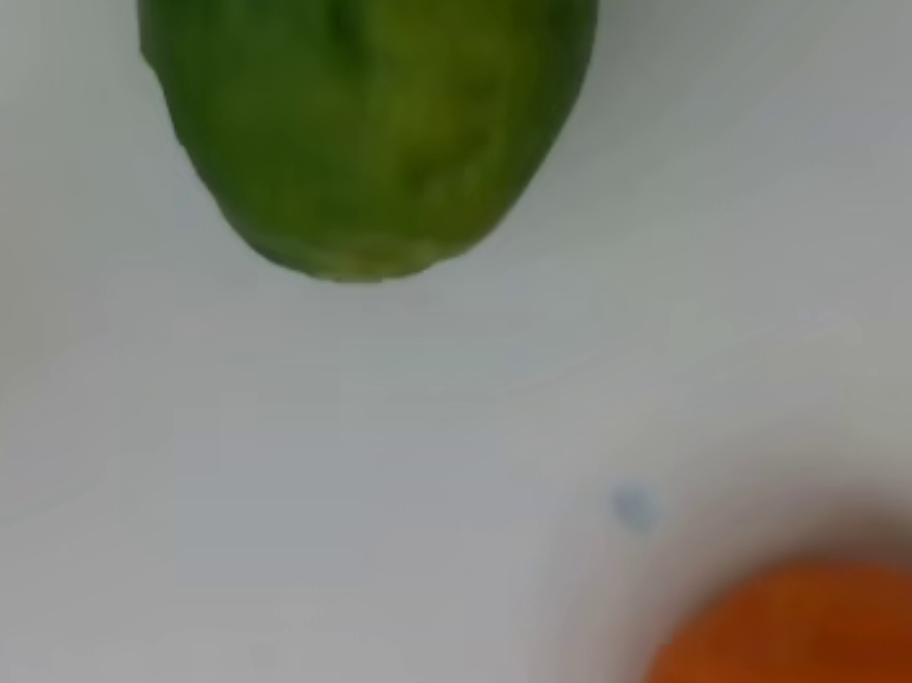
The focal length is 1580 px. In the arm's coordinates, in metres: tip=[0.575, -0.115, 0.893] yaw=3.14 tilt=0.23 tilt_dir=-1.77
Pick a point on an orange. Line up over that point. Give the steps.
Orange: at (817, 642)
Going straight down, the gripper lands at: (306, 198)
Error right in the picture ≈ 0.085 m
Error up in the picture ≈ -0.080 m
Picture right, in the arm's axes = (cos(yaw), sin(yaw)) = (cos(3.14), sin(3.14)) = (-1.000, 0.002)
Picture up, in the arm's axes = (-sin(yaw), cos(yaw)) = (-0.002, -1.000)
Move = error right × picture right + error up × picture up = 0.085 × (-1.000, 0.002) + (-0.080) × (-0.002, -1.000) = (-0.085, 0.080) m
Target = tip + move = (0.575, -0.115) + (-0.085, 0.080) = (0.490, -0.035) m
Length of the move = √((-0.085)² + 0.080²) = 0.117 m
Lined up before moving (within 0.02 m)? 0.117 ≥ 0.02, so no
